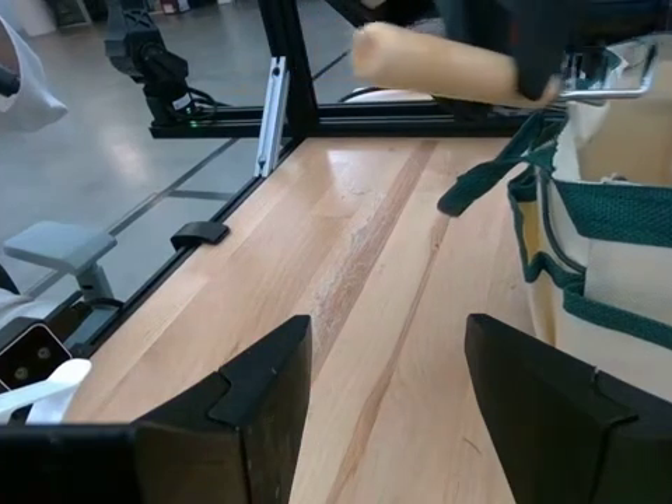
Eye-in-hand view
Question: What is the depth value of the spot at (151, 346)? I need it in centimetres. Round it.
Answer: Approximately 35 centimetres.

Question: For the spot at (156, 30) and the spot at (363, 476), which is farther from the camera?
Answer: The spot at (156, 30), it's more distant.

Question: What distance is the spot at (129, 42) from the camera at? I need it in centimetres. Round it.
Answer: Estimated at 62 centimetres.

Question: Distance, the spot at (72, 373) to the spot at (156, 30)? I need it in centimetres. Round it.
Answer: Just about 63 centimetres.

Question: Which one is more in the foreground, the spot at (72, 373) or the spot at (199, 242)?
Answer: The spot at (72, 373), I think.

Question: I want to know how far the spot at (74, 179) is from the camera. I need it in centimetres. Round it.
Answer: The spot at (74, 179) sits about 283 centimetres away.

Question: Measure the straight-line distance from the spot at (151, 346) to the spot at (363, 476). I need it in centimetres. Round it.
Answer: My estimate is 20 centimetres.

Question: Estimate the distance that separates the spot at (199, 242) and the spot at (129, 42). I need it in centimetres. Round it.
Answer: approx 36 centimetres

